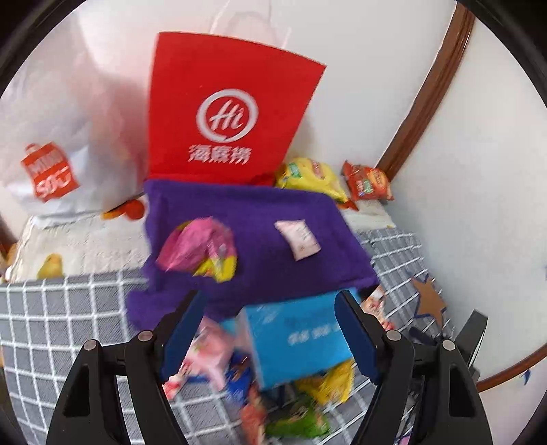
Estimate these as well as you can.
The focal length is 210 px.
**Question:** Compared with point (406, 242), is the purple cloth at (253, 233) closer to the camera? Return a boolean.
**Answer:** True

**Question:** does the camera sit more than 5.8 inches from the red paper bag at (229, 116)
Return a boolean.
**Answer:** True

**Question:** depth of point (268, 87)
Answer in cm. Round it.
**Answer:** Roughly 23 centimetres.

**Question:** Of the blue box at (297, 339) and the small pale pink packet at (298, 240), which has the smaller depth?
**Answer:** The blue box.

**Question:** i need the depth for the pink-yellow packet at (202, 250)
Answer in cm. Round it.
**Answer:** Roughly 23 centimetres.

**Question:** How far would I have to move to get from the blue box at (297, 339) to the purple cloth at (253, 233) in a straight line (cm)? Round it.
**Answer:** Roughly 19 centimetres.

